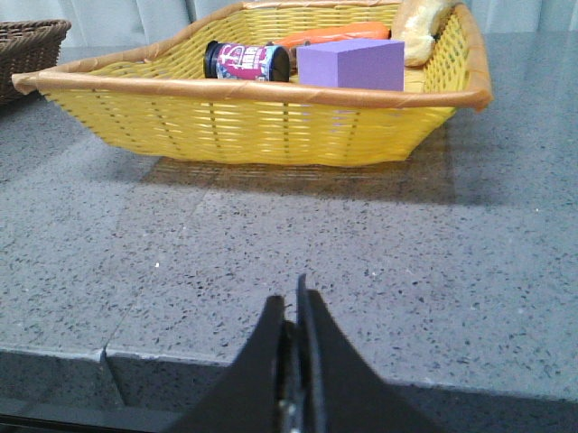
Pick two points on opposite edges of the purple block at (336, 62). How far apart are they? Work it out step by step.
Actual span ≈ 8.1 cm
Endpoints: (298, 61), (403, 65)
Span in the image = √((403 − 298)² + (65 − 61)²) = 105 px
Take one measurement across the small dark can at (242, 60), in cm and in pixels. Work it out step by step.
Actual span ≈ 8.7 cm
Endpoints: (204, 59), (289, 63)
Span in the image = √((289 − 204)² + (63 − 59)²) = 85 px
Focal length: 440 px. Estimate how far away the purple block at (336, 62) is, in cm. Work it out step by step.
Depth = focal length × actual span ÷ span in the image = 440 × 8.1 ÷ 105 = 33.9 cm
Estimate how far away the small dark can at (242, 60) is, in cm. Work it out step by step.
Depth = focal length × actual span ÷ span in the image = 440 × 8.7 ÷ 85 = 45.0 cm
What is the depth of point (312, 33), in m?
0.56
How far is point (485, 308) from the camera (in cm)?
20.1
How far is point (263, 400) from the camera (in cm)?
6.9
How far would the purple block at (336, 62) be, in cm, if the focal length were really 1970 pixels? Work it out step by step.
Depth = focal length × actual span ÷ span in the image = 1970 × 8.1 ÷ 105 = 152.0 cm
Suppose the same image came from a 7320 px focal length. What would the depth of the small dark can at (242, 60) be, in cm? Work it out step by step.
Depth = focal length × actual span ÷ span in the image = 7320 × 8.7 ÷ 85 = 749.2 cm
